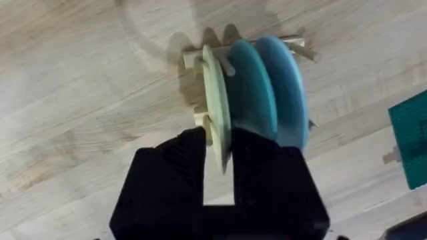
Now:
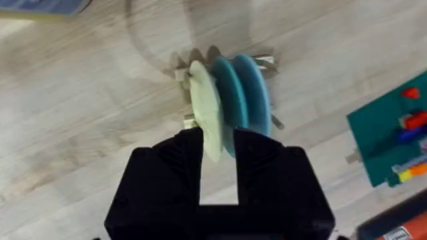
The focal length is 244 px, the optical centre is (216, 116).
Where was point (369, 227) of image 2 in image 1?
[401, 230]
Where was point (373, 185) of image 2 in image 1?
[411, 187]
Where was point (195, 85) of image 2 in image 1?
[207, 73]
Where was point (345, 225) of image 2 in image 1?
[373, 227]
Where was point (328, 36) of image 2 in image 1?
[376, 10]
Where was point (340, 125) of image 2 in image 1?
[380, 120]
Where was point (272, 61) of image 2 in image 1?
[303, 44]
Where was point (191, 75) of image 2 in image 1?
[203, 61]
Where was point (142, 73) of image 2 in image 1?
[145, 57]
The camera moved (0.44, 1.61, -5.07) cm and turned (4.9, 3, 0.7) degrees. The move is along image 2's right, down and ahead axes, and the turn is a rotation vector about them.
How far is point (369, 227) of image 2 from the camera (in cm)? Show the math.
In image 1: (401, 230)
Lens distortion: small
Without the rotation = (401, 230) rotated by (-4.9, -3, -0.7) degrees = (391, 249)
Shift in x = 391 - 369 = 22 px
Pixels from centre = 391 - 216 = 175 px
Depth = (focal length * move right - pixels from centre * move ahead) / shift = (244 * 0.44 - 175 * (-5.07)) / 22 = (107.36 - (-887.25)) / 22 = 994.61 / 22 = 45.2 cm
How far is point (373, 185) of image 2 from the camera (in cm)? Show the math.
In image 1: (411, 187)
Lens distortion: small
Without the rotation = (411, 187) rotated by (-4.9, -3, -0.7) degrees = (397, 205)
Shift in x = 397 - 373 = 24 px
Pixels from centre = 397 - 216 = 181 px
Depth = (focal length * move right - pixels from centre * move ahead) / shift = (244 * 0.44 - 181 * (-5.07)) / 24 = (107.36 - (-917.67)) / 24 = 1025.03 / 24 = 42.7 cm
